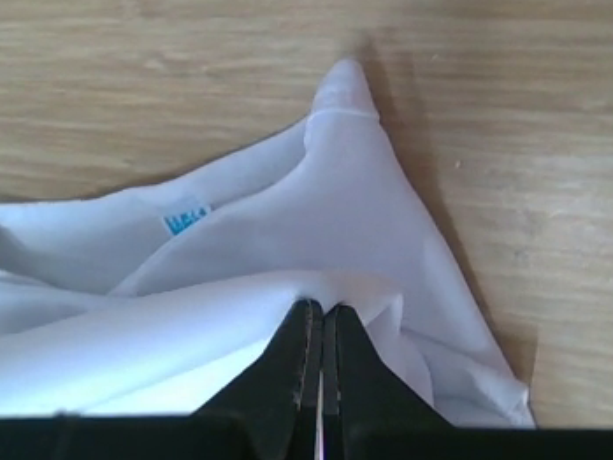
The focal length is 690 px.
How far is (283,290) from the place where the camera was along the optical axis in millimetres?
187

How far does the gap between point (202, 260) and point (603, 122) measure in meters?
0.128

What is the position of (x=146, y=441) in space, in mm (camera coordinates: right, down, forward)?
(-8, 11, 34)

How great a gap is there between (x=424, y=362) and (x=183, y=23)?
0.404ft

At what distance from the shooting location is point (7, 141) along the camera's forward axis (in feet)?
0.820

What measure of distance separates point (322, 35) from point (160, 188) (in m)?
0.079

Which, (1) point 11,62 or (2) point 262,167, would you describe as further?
(1) point 11,62

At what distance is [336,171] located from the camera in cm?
19.3

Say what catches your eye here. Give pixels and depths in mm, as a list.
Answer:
- cloth (299,209): 203 mm

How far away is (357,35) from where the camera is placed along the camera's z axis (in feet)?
0.585

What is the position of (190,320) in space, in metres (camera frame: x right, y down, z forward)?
(-0.034, 0.027, 0.205)

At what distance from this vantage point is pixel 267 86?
0.196 metres

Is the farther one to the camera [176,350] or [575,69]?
[176,350]

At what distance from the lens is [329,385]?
9.6 centimetres

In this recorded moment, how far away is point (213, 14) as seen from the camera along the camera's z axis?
7.55 inches

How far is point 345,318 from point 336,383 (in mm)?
32

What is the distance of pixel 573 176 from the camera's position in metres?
0.174

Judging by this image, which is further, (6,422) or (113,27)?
(113,27)
